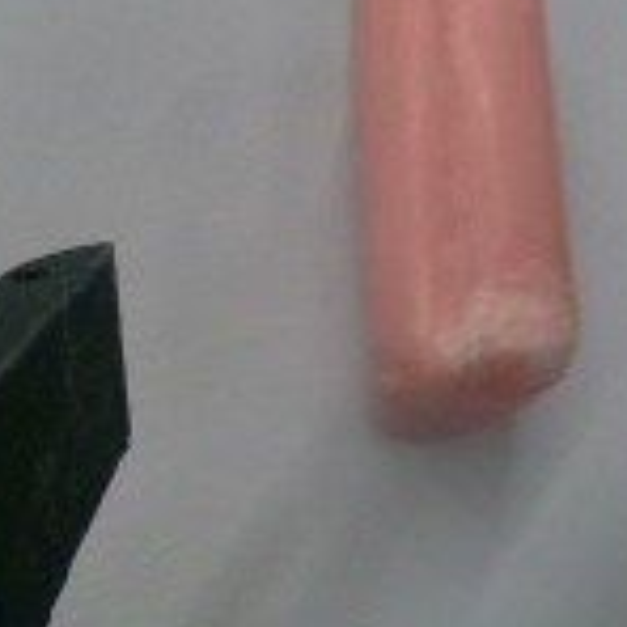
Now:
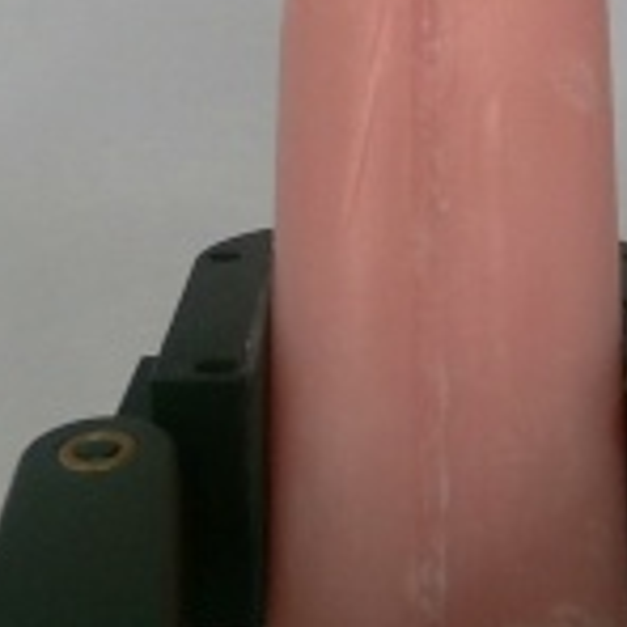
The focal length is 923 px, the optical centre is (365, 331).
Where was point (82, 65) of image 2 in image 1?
out of view
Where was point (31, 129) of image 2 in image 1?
out of view
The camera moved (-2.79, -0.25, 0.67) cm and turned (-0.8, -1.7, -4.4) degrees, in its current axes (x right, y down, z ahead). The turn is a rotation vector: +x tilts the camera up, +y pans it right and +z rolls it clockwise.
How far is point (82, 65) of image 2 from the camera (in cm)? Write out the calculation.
Same point in image 1: out of view, so can't triangulate
Estimated depth: about 18.6 cm
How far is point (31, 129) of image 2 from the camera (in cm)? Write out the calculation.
Same point in image 1: out of view, so can't triangulate
Estimated depth: about 18.2 cm
